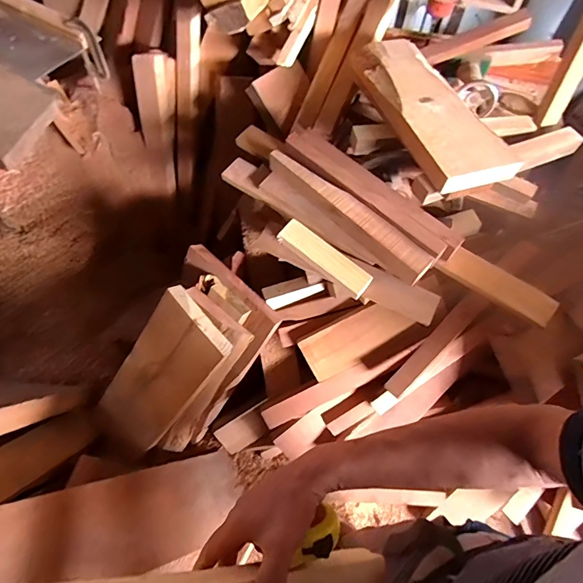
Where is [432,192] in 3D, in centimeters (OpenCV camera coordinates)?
(28.9, -20.2, 82.9)

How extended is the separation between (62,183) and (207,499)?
43.06 inches

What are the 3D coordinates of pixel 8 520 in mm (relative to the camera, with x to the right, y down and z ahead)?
(-569, 460, 816)

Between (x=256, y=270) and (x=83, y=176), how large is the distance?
0.715 metres

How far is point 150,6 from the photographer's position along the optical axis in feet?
4.006

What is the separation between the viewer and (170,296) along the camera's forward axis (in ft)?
2.976

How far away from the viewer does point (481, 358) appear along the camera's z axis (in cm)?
122.0

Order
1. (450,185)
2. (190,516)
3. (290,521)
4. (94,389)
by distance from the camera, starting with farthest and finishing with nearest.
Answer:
1. (94,389)
2. (190,516)
3. (450,185)
4. (290,521)

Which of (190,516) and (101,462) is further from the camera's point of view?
(101,462)

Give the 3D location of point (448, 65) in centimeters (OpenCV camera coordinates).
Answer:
(40.2, -57.8, 103.9)

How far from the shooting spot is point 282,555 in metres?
0.369

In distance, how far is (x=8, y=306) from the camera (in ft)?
4.345

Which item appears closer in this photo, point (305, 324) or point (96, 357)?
point (305, 324)

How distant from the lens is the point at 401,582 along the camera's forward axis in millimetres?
522

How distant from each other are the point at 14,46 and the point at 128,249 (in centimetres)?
63.7

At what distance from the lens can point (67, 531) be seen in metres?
0.859

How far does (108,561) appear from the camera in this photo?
2.823 ft

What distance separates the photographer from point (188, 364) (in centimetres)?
97.7

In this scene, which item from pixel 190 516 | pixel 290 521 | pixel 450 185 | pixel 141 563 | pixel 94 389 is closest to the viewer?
pixel 290 521

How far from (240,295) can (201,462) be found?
0.507m

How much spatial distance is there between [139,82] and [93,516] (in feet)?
3.828

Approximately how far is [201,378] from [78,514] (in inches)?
15.05

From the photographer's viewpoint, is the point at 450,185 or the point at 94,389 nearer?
the point at 450,185
